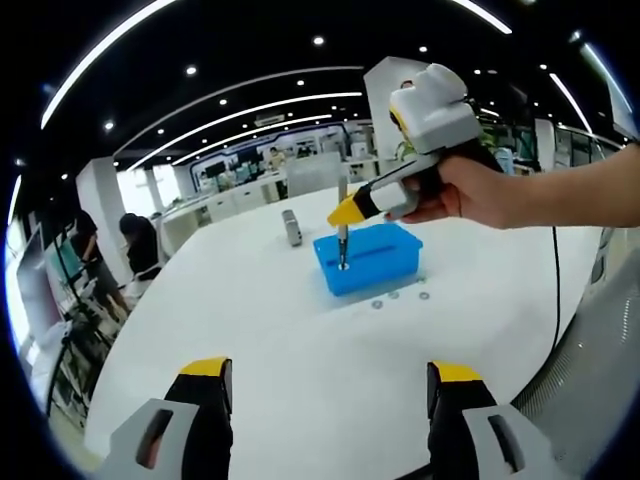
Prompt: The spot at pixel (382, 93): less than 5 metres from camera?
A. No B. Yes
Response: B.

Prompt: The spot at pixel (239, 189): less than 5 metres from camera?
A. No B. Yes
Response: B.

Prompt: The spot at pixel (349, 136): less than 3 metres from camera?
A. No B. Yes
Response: A.

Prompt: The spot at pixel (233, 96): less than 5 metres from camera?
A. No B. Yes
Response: B.

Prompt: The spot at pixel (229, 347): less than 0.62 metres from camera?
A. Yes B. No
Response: A.

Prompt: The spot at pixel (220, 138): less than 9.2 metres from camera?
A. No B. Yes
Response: B.

